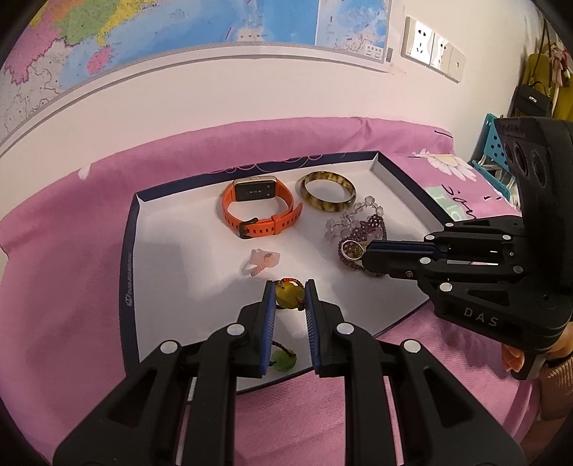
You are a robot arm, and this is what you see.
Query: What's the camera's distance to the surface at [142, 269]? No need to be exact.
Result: About 150 millimeters.
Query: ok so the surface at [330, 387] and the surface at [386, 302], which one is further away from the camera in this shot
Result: The surface at [386, 302].
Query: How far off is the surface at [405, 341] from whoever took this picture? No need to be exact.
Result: About 67 millimeters.
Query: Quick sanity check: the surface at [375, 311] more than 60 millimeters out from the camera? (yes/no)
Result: Yes.
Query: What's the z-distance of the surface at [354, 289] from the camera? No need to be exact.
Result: About 163 millimeters.
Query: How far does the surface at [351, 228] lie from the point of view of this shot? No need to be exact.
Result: About 182 millimeters.
